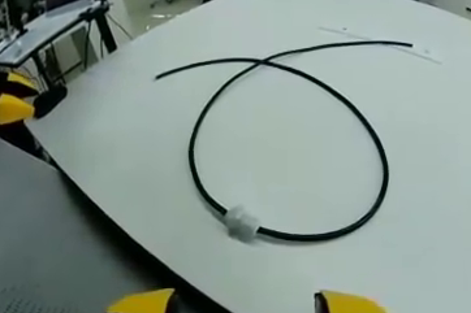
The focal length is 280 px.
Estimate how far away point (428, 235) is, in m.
0.230
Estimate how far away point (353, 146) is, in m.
0.316
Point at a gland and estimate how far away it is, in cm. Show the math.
Location: (241, 225)
Endpoints: (226, 213), (255, 237)
Apparent size = sqrt((255 - 226)**2 + (237 - 213)**2) = 38 px
Actual size ~ 3.5 cm
Depth = focal length * actual size / apparent size = 280 * 3.5 / 38 = 25.8 cm
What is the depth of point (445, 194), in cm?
25.7
